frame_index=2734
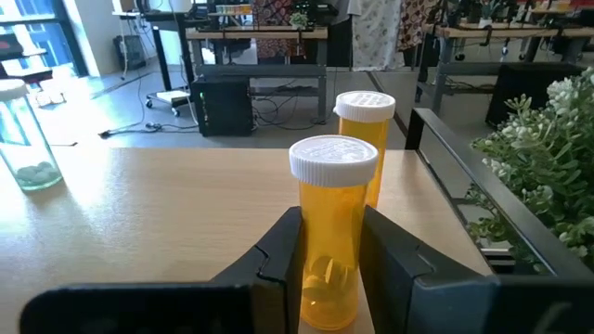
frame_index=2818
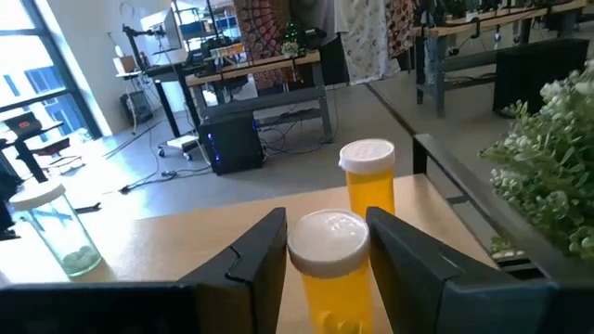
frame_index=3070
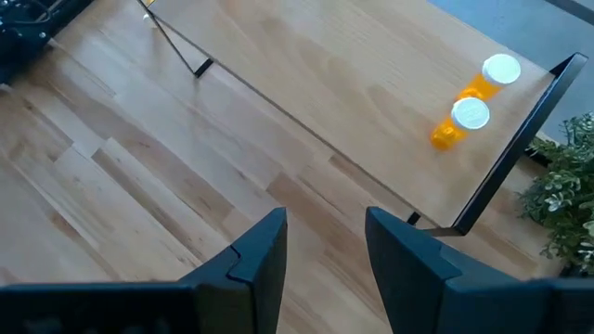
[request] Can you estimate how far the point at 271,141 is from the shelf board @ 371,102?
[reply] 0.6 ft.
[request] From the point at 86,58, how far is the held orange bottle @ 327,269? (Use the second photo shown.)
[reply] 18.2 ft.
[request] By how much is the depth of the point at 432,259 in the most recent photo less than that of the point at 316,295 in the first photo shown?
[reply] 0.1 ft.
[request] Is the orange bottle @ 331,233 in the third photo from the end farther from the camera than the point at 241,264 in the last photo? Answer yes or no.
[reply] Yes.
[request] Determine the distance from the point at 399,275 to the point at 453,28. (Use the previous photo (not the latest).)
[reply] 10.5 ft.
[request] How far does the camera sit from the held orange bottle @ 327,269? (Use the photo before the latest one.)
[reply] 0.3 ft.
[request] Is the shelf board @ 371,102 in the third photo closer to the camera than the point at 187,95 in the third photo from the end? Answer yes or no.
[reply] Yes.
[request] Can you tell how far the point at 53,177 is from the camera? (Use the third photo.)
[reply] 1.5 ft.
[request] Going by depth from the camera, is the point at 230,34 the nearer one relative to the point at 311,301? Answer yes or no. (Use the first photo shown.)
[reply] No.
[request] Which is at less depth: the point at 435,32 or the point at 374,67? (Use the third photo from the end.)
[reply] The point at 435,32.
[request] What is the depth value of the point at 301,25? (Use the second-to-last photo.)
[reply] 9.7 ft.
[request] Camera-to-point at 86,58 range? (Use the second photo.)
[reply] 14.3 ft.
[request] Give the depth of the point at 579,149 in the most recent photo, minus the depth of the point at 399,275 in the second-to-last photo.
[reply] 0.7 ft.
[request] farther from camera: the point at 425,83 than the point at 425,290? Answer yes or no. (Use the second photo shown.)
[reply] Yes.
